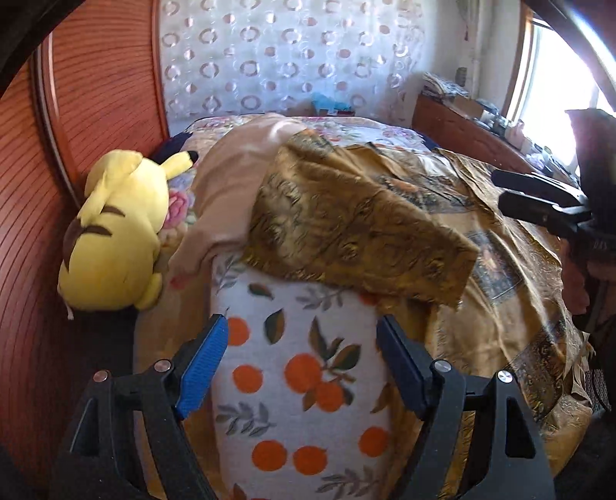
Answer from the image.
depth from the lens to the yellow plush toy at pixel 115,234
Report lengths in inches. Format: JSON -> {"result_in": 12.5}
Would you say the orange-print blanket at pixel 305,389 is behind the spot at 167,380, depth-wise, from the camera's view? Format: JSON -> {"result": true}
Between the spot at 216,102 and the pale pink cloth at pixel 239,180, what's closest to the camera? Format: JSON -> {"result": "pale pink cloth at pixel 239,180"}
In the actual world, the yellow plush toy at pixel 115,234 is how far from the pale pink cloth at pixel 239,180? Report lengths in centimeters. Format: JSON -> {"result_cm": 28.3}
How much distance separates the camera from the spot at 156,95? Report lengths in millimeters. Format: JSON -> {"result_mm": 727}
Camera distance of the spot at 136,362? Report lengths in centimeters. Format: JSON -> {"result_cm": 32.4}
